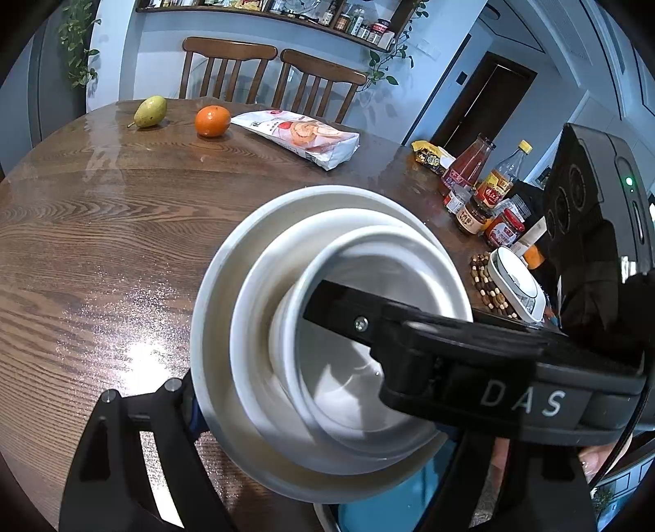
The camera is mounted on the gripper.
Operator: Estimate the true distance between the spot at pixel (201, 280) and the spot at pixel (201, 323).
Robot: Approximately 0.135 m.
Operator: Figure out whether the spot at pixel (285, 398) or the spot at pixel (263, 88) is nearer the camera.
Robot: The spot at pixel (285, 398).
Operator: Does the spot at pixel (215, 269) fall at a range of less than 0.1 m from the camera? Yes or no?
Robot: Yes.
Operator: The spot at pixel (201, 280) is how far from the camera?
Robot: Approximately 0.192 m.
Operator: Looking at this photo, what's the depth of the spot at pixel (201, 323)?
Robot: Approximately 0.074 m.
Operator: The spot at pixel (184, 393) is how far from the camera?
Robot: Approximately 0.073 m.
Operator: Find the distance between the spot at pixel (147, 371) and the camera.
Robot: Approximately 0.131 m.
